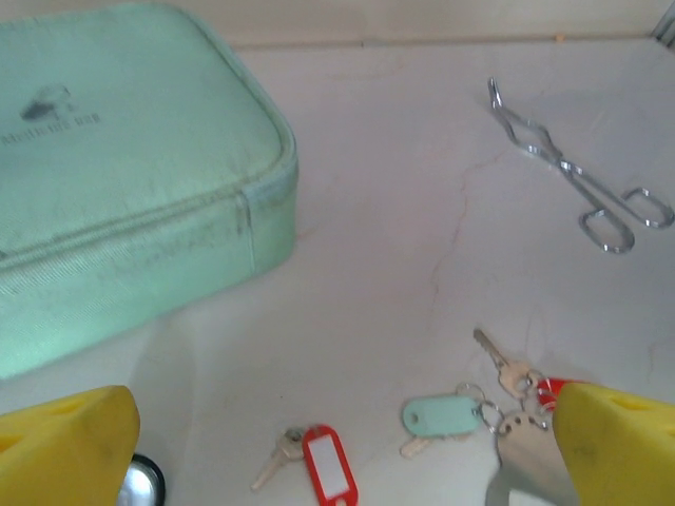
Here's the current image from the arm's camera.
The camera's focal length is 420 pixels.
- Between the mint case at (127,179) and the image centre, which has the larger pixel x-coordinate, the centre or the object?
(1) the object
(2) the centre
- (2)
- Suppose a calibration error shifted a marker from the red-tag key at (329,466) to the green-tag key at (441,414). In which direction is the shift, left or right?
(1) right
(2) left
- (1)
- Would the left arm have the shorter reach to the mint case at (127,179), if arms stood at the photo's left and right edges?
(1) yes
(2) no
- (1)
